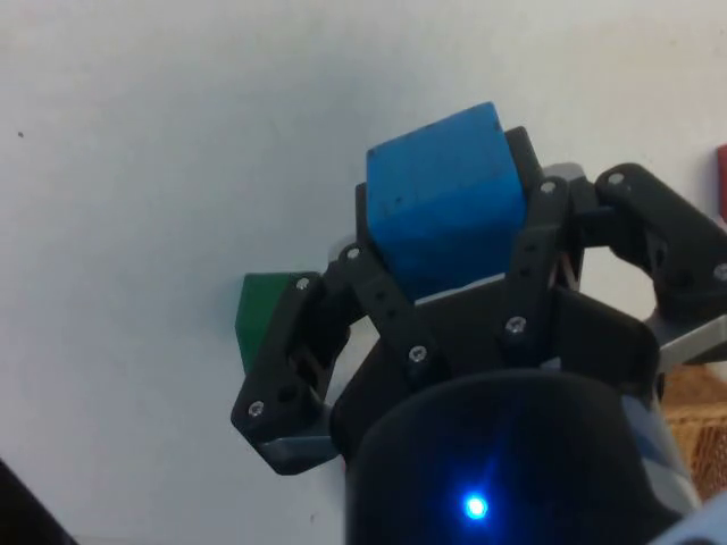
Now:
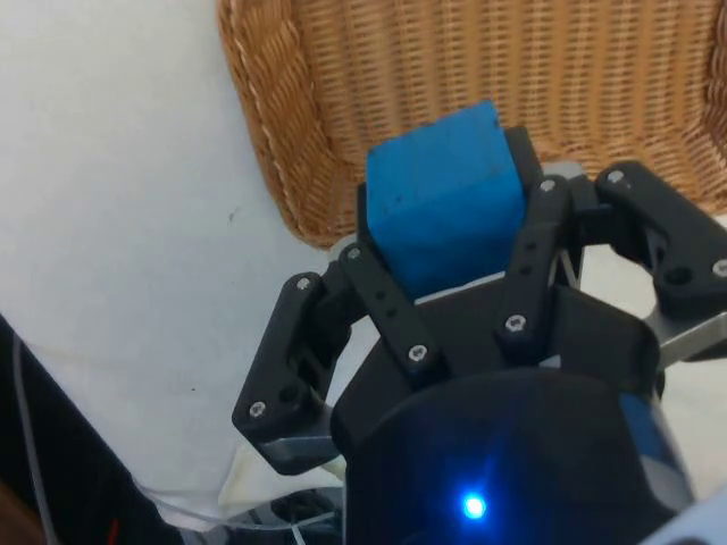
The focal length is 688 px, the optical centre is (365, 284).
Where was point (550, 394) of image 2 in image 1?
on the gripper
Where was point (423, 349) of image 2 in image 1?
moved
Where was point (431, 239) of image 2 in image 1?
moved
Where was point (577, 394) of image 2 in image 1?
on the gripper
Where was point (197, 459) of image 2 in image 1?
out of view
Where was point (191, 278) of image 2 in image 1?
out of view
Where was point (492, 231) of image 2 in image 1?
moved
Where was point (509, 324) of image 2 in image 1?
moved
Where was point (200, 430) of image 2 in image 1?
out of view
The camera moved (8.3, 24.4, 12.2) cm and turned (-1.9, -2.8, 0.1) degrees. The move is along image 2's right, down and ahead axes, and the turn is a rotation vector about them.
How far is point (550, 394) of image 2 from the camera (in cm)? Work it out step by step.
In image 1: it moves with the camera, so can't triangulate
Estimated depth ≈ 11.5 cm
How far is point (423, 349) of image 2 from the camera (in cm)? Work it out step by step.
In image 1: it moved, so can't triangulate
Estimated depth ≈ 14.1 cm
